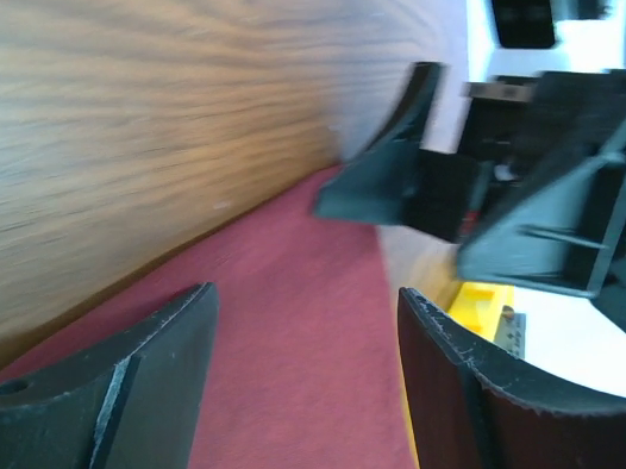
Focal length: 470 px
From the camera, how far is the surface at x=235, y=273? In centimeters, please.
18.0 centimeters
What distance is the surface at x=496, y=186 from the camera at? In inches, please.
10.1 inches
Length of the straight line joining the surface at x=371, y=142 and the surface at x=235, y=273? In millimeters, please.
120 millimeters
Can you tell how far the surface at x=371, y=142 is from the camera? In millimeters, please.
257 millimeters
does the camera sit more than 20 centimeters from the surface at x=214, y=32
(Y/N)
N
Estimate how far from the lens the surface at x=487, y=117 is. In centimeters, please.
26.4 centimeters
